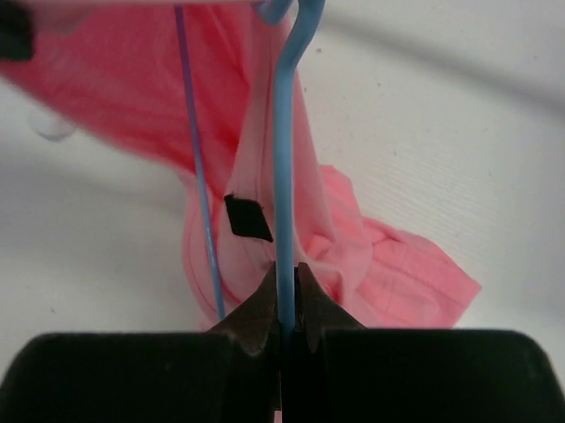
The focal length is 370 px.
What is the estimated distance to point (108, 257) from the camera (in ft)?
1.057

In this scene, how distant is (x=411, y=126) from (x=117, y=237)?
0.950ft

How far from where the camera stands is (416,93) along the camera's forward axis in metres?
0.355

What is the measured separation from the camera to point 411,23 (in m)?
0.375

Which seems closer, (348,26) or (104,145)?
(104,145)

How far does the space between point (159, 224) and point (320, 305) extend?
0.859 feet

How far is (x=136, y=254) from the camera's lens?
12.69 inches

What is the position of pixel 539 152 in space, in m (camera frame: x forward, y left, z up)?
(0.336, -0.243, 0.055)

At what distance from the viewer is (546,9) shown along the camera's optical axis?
37.6 centimetres

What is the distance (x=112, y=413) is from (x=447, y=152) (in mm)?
359

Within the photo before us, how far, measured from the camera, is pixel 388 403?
3.0 cm

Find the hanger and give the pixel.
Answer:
(284,156)

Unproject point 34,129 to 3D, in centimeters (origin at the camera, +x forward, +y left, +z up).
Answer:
(35.5, 23.8, 7.9)

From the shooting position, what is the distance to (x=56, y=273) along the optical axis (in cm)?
32.0

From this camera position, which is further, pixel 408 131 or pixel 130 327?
pixel 408 131

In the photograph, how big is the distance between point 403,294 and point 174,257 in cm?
19.7

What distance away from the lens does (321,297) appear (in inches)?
4.01

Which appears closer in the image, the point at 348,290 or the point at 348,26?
the point at 348,290
